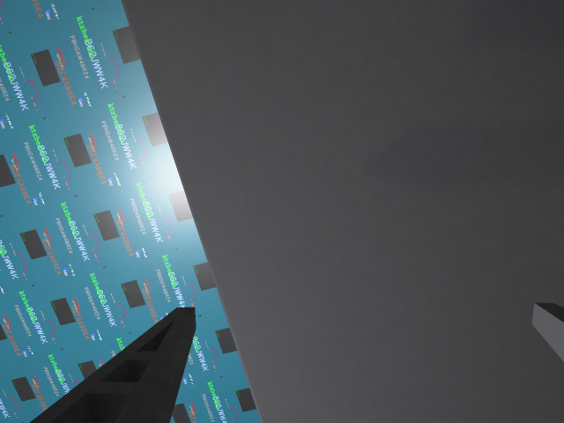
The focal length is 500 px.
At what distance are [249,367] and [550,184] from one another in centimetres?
20.7

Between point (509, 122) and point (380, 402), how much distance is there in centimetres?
18.8

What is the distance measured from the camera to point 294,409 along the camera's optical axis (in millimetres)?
321

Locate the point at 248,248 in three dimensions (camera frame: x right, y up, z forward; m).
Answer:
(-0.019, -0.021, 0.288)

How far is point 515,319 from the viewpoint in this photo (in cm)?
30.4

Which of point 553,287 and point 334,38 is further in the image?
point 553,287

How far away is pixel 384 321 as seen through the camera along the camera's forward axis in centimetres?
30.3

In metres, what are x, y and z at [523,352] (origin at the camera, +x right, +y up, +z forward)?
(0.150, -0.088, 0.311)

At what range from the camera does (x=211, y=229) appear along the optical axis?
0.285 metres

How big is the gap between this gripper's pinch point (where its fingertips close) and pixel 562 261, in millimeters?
228

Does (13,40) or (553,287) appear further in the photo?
(13,40)

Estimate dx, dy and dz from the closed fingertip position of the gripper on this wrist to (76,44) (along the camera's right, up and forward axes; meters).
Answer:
(-0.400, 0.333, 0.803)

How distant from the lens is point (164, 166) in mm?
990

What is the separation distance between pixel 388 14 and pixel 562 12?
0.291 ft

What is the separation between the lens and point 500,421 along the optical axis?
1.069 ft

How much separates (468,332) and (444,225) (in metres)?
0.073

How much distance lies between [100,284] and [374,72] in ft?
3.087

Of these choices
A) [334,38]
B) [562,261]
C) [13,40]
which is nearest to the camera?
[334,38]

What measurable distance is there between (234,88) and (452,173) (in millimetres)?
128

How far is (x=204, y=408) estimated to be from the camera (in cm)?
115.8

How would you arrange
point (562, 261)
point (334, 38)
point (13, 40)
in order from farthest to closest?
point (13, 40), point (562, 261), point (334, 38)

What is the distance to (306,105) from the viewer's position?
26.5cm

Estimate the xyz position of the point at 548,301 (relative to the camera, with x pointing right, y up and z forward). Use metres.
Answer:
(0.161, -0.054, 0.300)

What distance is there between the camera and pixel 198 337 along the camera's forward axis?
1.103m

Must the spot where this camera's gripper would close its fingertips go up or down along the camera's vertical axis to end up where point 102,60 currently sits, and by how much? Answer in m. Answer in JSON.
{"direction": "up", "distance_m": 0.307}

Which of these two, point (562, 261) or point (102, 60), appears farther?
point (102, 60)

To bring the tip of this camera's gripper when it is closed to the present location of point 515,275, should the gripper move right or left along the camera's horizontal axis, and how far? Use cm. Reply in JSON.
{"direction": "right", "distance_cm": 11.9}
